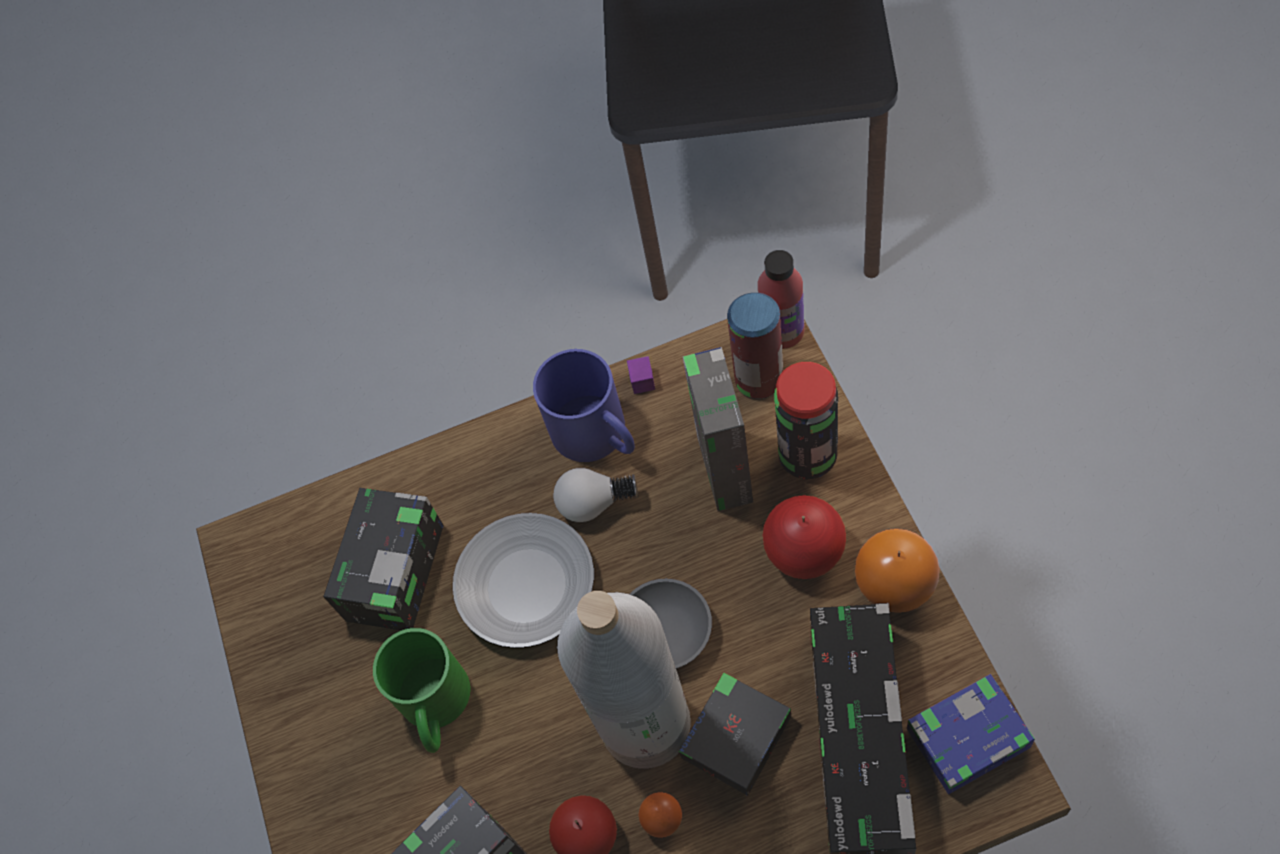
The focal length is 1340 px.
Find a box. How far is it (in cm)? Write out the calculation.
Location: (384, 559)
Endpoints: (364, 624), (403, 494)
Size in pixels = √((403 - 364)² + (624 - 494)²) = 136 px
Real size ≈ 13.7 cm
Depth = focal length × real size / size in pixels = 1340 × 13.7 / 136 = 135.0 cm
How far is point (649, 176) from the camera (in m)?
2.563
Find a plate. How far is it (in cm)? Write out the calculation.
Location: (522, 579)
Endpoints: (479, 635), (562, 522)
Size in pixels = √((562 - 479)² + (635 - 522)²) = 140 px
Real size ≈ 14.3 cm
Depth = focal length × real size / size in pixels = 1340 × 14.3 / 140 = 136.9 cm
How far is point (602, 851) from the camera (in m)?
1.204
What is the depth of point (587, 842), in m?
1.196
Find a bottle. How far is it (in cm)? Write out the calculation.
Location: (625, 678)
Endpoints: (577, 694), (673, 662)
Size in pixels = √((673 - 577)² + (694 - 662)²) = 101 px
Real size ≈ 8.3 cm
Depth = focal length × real size / size in pixels = 1340 × 8.3 / 101 = 110.1 cm
